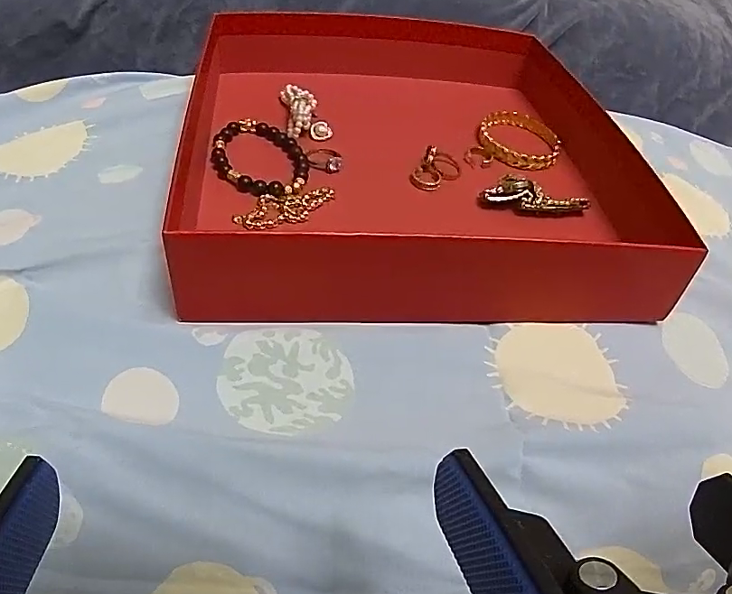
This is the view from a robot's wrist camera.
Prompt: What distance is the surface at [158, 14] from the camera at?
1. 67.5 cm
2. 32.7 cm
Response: 1

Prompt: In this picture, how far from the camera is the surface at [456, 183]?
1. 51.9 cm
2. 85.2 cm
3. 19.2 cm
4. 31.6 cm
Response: 4

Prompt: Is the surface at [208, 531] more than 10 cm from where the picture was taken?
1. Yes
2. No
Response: 1

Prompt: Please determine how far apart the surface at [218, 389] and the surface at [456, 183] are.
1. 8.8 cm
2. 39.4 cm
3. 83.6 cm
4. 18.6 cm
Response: 4

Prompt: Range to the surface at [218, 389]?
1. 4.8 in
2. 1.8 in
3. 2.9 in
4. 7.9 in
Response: 4

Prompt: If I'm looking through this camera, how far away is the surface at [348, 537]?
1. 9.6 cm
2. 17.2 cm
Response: 2

